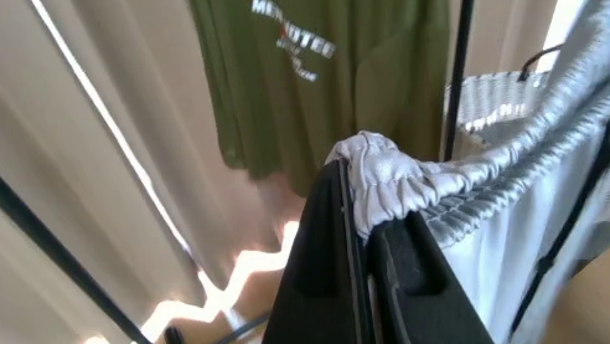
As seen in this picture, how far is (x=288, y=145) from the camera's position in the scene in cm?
67.4

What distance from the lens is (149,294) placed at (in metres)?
1.03

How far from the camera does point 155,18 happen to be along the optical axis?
0.68 m

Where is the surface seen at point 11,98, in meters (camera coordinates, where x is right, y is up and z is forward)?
(-0.444, 0.110, 0.639)

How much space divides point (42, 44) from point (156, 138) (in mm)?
233

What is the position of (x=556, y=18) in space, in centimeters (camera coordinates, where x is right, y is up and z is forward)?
(76.7, 46.9, 121.4)

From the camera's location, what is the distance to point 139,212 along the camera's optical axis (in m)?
0.83

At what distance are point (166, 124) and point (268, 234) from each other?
43.7 centimetres

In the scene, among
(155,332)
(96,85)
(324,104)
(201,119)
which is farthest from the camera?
(155,332)

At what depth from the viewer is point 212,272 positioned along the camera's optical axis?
1.05m

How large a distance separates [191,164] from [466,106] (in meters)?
0.65

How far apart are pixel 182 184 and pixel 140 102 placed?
206 mm

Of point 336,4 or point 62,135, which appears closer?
point 336,4

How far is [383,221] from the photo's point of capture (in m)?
0.09

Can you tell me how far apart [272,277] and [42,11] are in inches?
31.46

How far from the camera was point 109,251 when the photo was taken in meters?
0.89

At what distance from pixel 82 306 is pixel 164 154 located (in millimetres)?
427

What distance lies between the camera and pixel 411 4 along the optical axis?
356 millimetres

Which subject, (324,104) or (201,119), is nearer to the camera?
(324,104)

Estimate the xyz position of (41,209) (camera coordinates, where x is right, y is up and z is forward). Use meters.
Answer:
(-0.469, -0.067, 0.739)

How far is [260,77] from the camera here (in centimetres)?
61.3

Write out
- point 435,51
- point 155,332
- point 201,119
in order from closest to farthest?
point 435,51, point 201,119, point 155,332

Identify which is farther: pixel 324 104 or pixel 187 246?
pixel 187 246
